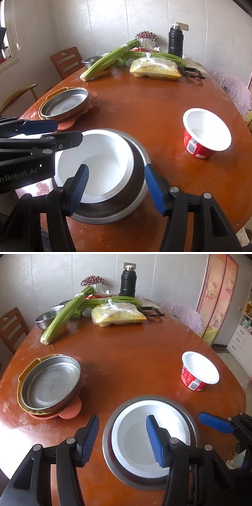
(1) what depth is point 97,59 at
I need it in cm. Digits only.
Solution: 61.5
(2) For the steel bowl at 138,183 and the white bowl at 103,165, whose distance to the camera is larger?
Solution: white bowl
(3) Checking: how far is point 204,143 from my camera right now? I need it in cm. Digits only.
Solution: 15.6
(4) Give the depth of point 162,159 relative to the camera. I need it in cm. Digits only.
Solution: 20.1
